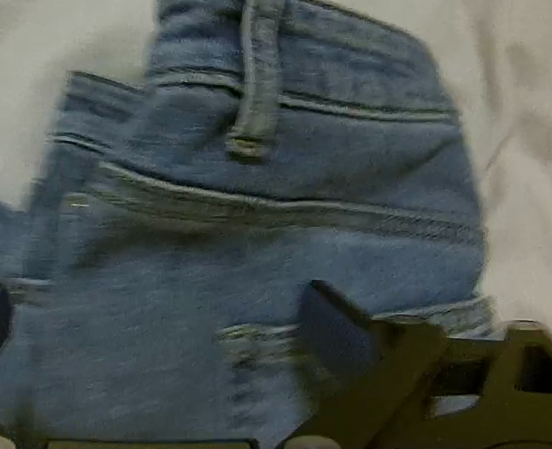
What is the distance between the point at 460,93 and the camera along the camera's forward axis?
0.916 ft

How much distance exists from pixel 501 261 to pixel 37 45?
0.818ft

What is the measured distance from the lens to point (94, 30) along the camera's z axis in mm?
246

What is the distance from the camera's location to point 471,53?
0.933 feet

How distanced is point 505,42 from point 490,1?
2.5 centimetres

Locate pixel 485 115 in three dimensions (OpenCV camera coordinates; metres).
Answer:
(0.114, -0.054, 0.278)

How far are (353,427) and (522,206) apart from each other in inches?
8.95

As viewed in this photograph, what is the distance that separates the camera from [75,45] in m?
0.245

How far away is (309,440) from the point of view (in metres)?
0.067

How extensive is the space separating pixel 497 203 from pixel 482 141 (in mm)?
33

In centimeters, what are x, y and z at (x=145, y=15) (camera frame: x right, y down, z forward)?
(-6.0, -10.0, 24.7)

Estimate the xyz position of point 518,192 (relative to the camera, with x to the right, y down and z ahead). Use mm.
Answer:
(126, -14, 267)

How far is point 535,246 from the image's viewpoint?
25.4 cm

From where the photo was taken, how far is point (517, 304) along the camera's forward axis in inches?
9.36

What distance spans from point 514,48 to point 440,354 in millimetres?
250

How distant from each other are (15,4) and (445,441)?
0.276 meters

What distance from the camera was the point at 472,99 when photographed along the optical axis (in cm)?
28.0

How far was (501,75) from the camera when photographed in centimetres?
28.4
